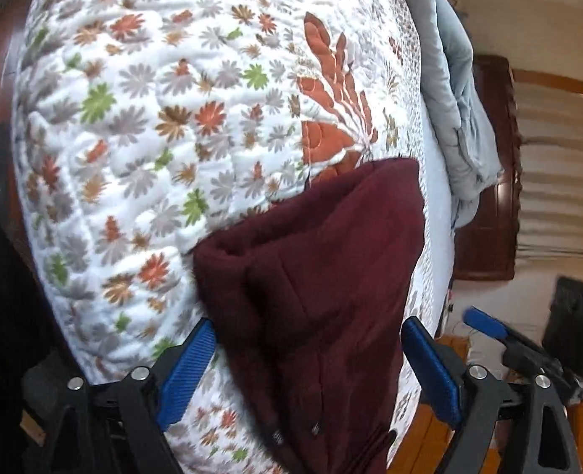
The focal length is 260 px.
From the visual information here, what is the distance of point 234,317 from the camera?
100 millimetres

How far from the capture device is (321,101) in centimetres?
14.3

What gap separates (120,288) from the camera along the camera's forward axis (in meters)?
0.077

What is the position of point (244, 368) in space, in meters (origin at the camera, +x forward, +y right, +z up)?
(0.110, -0.023, -0.062)

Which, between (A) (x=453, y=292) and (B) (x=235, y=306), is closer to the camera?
(B) (x=235, y=306)

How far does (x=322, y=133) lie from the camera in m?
0.145

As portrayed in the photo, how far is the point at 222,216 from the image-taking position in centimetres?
10.7

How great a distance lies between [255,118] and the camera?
0.350 ft

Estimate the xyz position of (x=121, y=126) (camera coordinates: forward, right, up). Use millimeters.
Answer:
(68, -58, 38)

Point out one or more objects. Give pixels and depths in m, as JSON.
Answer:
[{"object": "dark wooden headboard", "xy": [489, 232], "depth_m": 1.522}, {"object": "grey blanket", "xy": [455, 100], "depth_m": 0.686}, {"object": "maroon pants", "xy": [321, 298], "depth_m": 0.101}]

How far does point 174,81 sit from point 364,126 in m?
0.165

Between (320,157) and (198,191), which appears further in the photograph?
(320,157)

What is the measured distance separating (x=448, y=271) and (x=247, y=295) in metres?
1.564

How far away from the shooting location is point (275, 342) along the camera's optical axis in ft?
0.331

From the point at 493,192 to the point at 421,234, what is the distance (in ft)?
6.133

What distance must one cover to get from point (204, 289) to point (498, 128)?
208.2 centimetres

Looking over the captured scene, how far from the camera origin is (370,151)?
8.32 inches

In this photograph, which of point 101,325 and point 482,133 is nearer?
point 101,325
